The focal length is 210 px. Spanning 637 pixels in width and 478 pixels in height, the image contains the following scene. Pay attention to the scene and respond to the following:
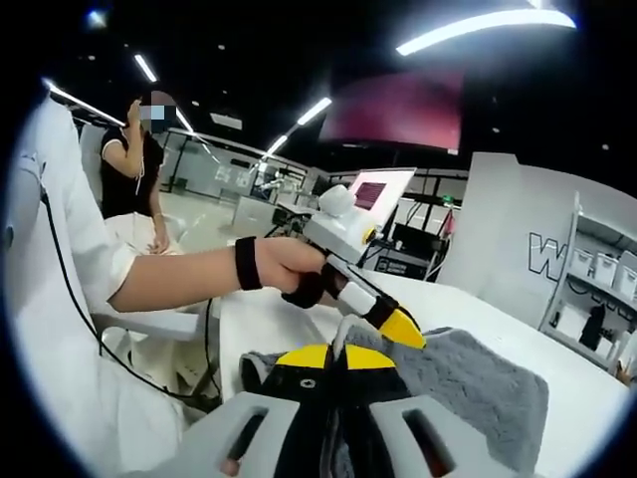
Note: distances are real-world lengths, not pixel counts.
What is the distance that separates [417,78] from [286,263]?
80.1cm

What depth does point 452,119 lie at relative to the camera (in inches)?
17.92

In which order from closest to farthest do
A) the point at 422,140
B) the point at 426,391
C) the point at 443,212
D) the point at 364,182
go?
the point at 426,391 < the point at 422,140 < the point at 364,182 < the point at 443,212

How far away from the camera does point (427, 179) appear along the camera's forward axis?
150.91 inches

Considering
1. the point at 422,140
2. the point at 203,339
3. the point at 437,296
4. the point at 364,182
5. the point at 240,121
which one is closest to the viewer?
the point at 203,339

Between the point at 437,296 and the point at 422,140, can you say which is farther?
the point at 437,296

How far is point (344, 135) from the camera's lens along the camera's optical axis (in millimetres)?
733

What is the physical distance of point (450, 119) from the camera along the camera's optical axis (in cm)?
46.0

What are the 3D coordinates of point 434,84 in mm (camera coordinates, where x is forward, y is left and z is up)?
(488, -358, 565)

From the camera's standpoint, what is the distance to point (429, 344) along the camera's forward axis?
243 mm

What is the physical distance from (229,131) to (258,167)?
138.6 cm

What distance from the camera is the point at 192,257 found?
214 millimetres

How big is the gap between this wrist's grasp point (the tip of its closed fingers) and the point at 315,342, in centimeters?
11.6

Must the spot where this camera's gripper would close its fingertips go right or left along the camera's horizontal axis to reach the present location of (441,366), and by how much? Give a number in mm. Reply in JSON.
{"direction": "right", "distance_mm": 121}

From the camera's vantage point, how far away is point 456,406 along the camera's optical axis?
13.1 centimetres

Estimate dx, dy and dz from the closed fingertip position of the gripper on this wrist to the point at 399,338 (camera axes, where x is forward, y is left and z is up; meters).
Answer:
(0.068, -0.061, -0.037)

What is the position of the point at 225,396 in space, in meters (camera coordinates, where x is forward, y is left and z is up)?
(0.110, 0.076, -0.107)

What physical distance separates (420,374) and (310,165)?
528.2 cm

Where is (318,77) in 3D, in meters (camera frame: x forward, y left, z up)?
(2.149, 0.162, 2.325)

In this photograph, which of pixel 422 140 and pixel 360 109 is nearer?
pixel 422 140

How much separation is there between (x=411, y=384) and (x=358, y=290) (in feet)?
0.391

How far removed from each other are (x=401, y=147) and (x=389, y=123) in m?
0.108

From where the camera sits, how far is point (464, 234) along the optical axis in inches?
98.01

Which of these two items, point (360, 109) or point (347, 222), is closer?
point (347, 222)

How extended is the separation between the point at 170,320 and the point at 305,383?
1.148 feet

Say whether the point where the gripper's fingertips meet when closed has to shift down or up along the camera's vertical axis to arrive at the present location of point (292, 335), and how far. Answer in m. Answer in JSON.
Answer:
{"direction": "down", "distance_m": 0.045}

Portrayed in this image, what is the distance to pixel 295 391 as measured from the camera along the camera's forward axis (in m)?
0.063
